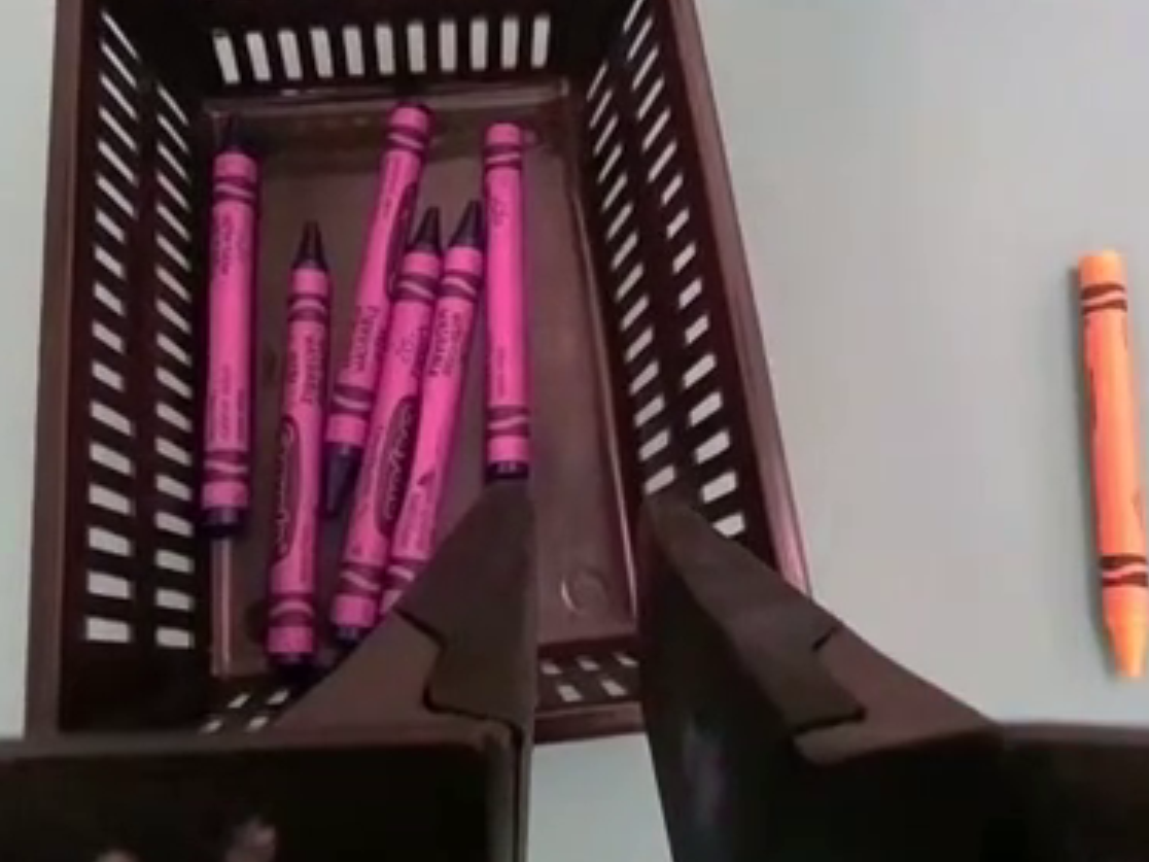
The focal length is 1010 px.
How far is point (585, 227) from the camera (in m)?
0.23
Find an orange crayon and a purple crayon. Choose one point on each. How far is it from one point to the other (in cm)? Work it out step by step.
Orange crayon: pixel (1107, 291), depth ≈ 22.1 cm
Purple crayon: pixel (350, 403), depth ≈ 20.1 cm
Gap in the image plane ≈ 16.6 cm
Depth gap = 22.1 − 20.1 = 2.0 cm
Straight-line distance = √(gap in the image plane² + depth gap²) = √(16.6² + 2.0²) = 16.7 cm
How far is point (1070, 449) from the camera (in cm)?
21.7
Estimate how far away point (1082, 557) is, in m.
0.21
